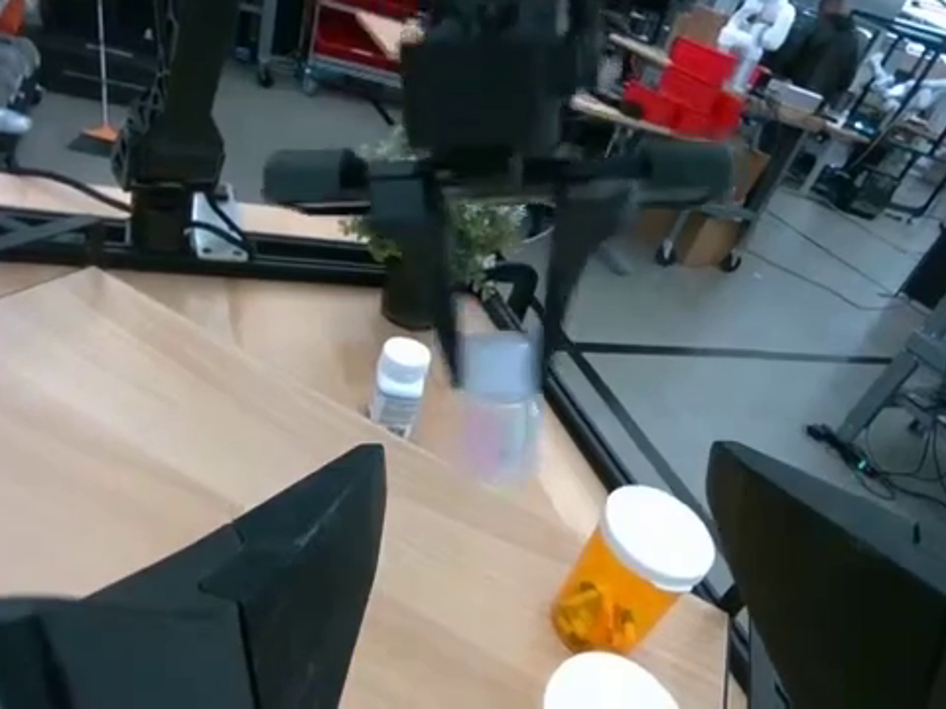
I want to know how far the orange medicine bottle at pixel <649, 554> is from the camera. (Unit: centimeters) 23.2
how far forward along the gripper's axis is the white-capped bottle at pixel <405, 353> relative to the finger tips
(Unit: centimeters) 38.5
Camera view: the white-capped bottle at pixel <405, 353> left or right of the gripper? left
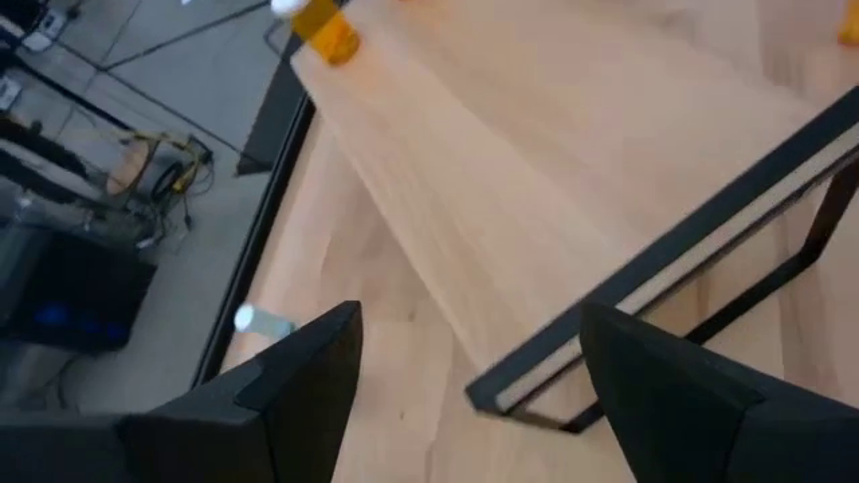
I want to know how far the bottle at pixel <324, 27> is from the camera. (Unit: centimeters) 36.1
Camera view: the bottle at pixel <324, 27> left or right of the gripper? left
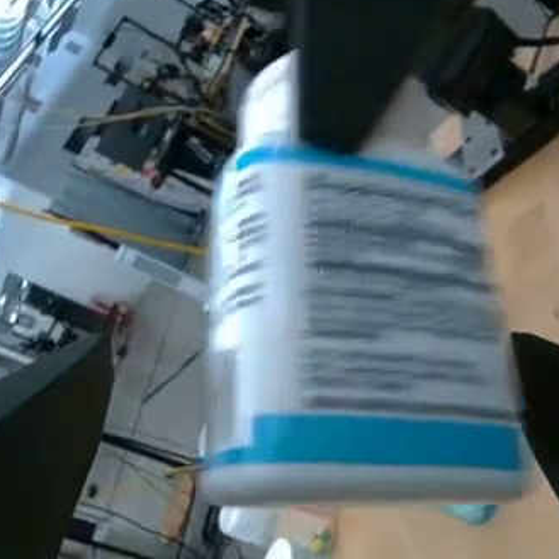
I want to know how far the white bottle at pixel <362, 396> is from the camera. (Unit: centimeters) 8.4
